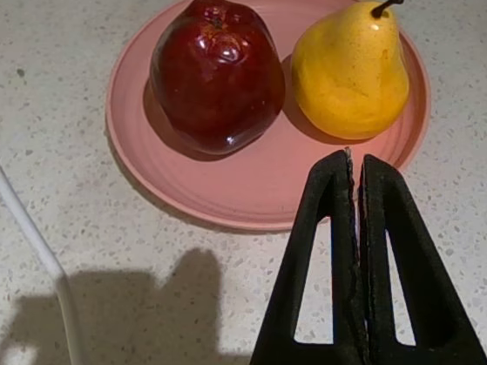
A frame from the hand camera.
nearer the camera? the red apple or the pink plate
(A) the red apple
(B) the pink plate
A

open gripper how much for the yellow pear?
(A) 3 centimetres
(B) 6 centimetres
(C) 4 centimetres
B

Along the viewing direction, how far away is the yellow pear?
(A) 15 centimetres
(B) 30 centimetres
(C) 8 centimetres
(D) 4 centimetres
B

